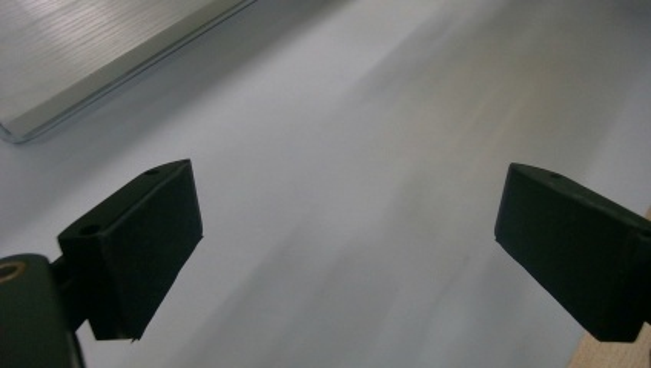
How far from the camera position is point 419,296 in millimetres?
126

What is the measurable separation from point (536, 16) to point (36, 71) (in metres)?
0.29

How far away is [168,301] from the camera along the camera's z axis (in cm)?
12.8

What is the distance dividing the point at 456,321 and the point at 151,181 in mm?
111

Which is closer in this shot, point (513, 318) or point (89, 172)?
point (513, 318)

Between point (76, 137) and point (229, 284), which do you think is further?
point (76, 137)

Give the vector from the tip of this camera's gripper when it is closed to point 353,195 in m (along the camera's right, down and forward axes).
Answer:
(0.003, 0.003, 0.037)

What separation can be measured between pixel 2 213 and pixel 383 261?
0.17 meters

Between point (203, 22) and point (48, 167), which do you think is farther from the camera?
point (203, 22)

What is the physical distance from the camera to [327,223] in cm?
14.2

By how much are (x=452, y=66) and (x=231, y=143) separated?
0.425ft

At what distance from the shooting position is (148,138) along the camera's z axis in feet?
0.55

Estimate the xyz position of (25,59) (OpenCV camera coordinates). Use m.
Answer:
(-0.161, -0.067, 0.177)

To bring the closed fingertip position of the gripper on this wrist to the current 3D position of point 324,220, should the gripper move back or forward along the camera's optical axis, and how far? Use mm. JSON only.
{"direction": "forward", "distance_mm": 31}

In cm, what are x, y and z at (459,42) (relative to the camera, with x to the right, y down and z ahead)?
(8.0, -8.5, 19.8)

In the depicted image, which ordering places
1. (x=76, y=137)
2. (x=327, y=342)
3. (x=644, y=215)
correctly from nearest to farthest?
(x=327, y=342), (x=644, y=215), (x=76, y=137)

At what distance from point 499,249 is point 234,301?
0.11 meters

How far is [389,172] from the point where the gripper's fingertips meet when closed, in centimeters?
4.8

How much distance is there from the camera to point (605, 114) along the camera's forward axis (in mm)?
170

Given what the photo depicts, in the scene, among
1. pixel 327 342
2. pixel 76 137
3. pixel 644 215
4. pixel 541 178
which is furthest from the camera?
pixel 76 137

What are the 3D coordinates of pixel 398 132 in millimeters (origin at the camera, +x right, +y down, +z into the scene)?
(36, -26, 166)

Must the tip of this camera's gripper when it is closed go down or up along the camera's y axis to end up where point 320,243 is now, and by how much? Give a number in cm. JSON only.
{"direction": "down", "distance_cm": 2.2}

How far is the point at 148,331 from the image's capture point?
0.400 ft

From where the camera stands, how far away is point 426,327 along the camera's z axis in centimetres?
12.1

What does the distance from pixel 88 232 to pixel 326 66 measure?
15.5 cm

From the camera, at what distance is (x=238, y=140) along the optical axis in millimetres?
165

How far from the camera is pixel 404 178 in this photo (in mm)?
152
